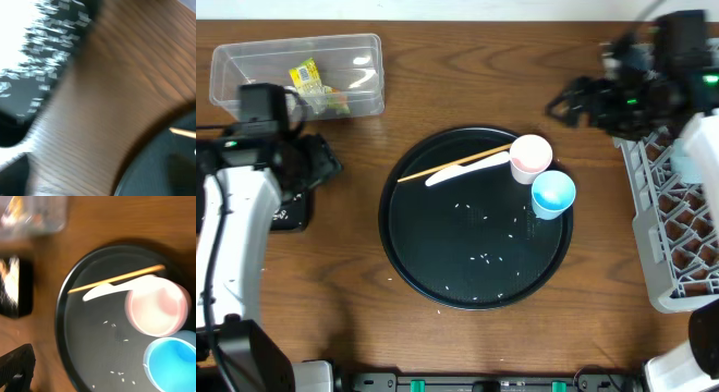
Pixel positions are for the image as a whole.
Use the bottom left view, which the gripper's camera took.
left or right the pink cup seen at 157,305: right
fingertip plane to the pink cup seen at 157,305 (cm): 14.3
